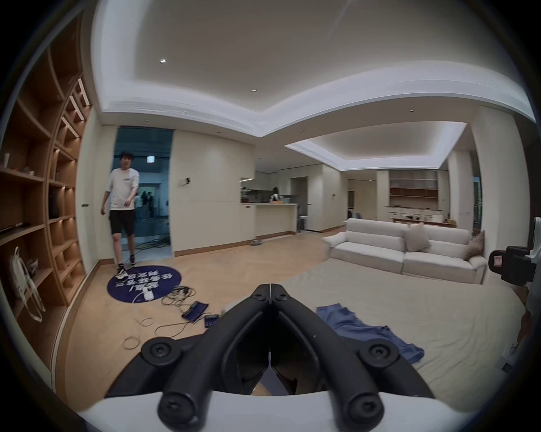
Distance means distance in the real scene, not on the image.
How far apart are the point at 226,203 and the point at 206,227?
65.2 centimetres

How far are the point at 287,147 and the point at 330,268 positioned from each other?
3252 millimetres

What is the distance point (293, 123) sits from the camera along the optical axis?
2.424m

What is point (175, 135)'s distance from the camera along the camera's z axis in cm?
234.4

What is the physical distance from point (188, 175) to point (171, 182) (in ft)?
1.189

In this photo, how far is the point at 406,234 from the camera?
6.225 ft

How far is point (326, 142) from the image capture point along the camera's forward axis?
12.798 feet

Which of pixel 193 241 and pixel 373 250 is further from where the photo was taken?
pixel 193 241

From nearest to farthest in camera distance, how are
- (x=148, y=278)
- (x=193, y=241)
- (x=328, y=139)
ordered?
(x=148, y=278)
(x=193, y=241)
(x=328, y=139)

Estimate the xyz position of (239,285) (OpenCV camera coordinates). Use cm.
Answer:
(-37.9, 84.0, 182.4)

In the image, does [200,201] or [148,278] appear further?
[200,201]

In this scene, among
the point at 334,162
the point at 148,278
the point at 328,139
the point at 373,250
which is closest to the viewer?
the point at 148,278

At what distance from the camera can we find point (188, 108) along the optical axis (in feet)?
6.682

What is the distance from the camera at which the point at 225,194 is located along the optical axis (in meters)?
3.210

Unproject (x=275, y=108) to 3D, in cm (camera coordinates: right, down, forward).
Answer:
(8.6, -195.4, 244.9)

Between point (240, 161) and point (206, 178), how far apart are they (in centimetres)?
91.1

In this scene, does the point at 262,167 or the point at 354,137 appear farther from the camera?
the point at 262,167

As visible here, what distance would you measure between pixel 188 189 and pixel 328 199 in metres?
4.610

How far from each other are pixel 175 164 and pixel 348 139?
12.974 feet

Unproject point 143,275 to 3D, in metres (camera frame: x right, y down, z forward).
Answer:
(-1.751, 0.819, 1.657)

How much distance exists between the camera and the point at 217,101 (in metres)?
2.172

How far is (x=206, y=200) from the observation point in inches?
115.78

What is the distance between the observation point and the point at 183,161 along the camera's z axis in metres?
2.528
